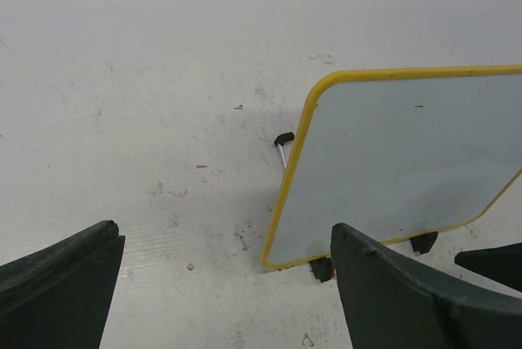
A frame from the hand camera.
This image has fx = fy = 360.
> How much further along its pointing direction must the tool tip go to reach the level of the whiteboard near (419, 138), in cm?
13.0 centimeters
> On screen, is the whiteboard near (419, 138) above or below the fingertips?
above
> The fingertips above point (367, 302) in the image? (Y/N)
Y
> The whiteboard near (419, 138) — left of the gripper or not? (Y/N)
N
